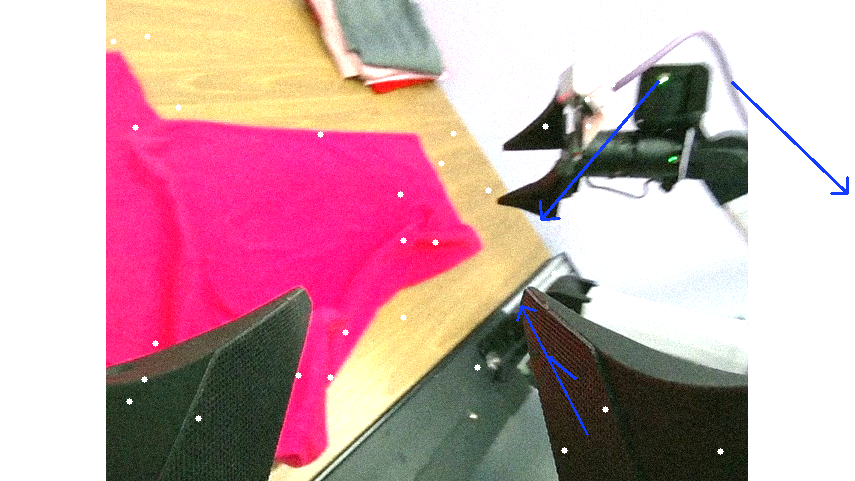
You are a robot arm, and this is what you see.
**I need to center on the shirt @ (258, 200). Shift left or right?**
Left

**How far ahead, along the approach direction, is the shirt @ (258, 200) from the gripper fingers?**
Around 26.3 centimeters

